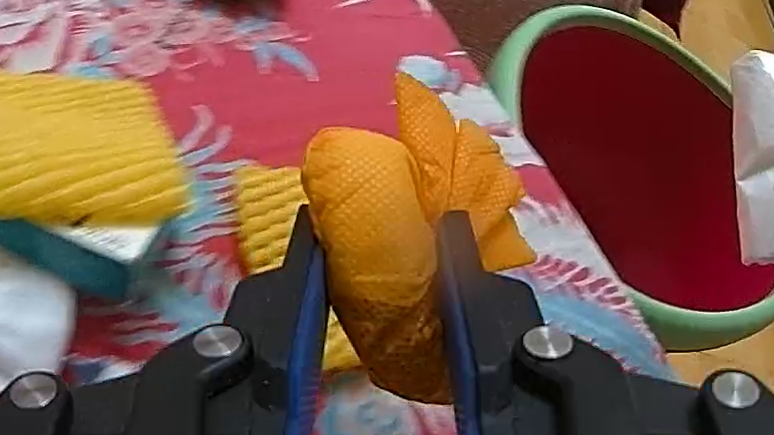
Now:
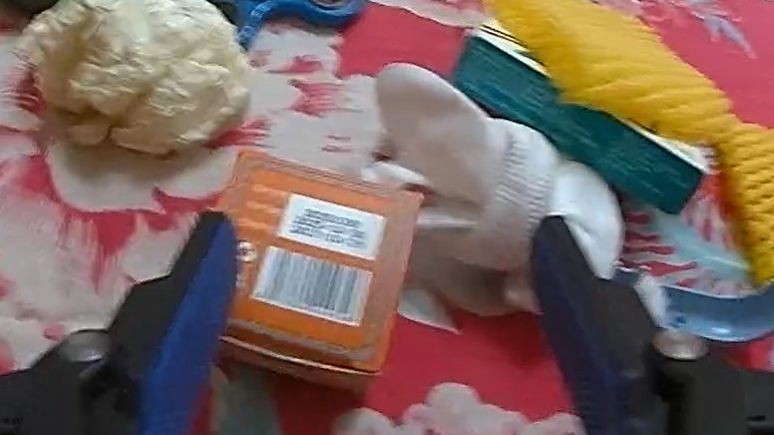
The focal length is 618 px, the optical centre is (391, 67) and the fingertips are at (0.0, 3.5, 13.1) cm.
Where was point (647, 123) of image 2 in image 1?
[73, 218]
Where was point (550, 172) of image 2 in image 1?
out of view
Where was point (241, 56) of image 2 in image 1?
out of view
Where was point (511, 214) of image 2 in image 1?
out of view
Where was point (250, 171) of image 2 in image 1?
out of view
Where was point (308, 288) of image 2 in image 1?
out of view
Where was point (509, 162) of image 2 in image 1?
out of view
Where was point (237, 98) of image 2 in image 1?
out of view
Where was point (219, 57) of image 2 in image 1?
out of view
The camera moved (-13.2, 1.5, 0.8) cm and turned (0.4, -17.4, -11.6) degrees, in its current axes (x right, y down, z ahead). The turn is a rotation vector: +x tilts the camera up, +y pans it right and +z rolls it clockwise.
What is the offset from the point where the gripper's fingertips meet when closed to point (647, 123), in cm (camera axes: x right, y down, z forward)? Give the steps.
In image 1: (73, 218)
Lens distortion: too large to triangulate
Depth by eye ≈ 18.2 cm
Right of the camera ≈ 8.0 cm
Down from the camera ≈ 1.8 cm
From the fingertips = (right, down, depth) - fingertips = (8.0, 1.8, 18.2) - (0.0, 3.5, 13.1) = (8.0, -1.7, 5.1) cm
Between the fingers? no
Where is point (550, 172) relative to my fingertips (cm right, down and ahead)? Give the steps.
In image 1: out of view, so can't triangulate
Depth by eye ≈ 16.1 cm
Right of the camera ≈ 4.3 cm
Down from the camera ≈ 2.8 cm
From the fingertips = (right, down, depth) - fingertips = (4.3, 2.8, 16.1) - (0.0, 3.5, 13.1) = (4.3, -0.7, 3.0) cm
Between the fingers? no
